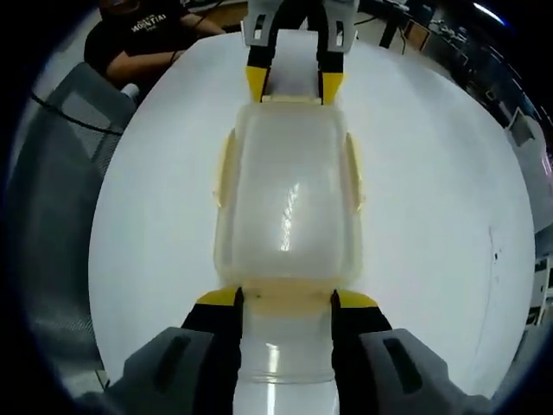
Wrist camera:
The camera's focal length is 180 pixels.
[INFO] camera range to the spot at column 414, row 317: 4.5 in
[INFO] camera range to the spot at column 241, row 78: 7.8 in
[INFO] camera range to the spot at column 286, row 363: 4.3 in
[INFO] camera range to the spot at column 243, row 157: 6.2 in
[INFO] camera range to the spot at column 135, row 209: 5.7 in
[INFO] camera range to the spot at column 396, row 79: 8.4 in
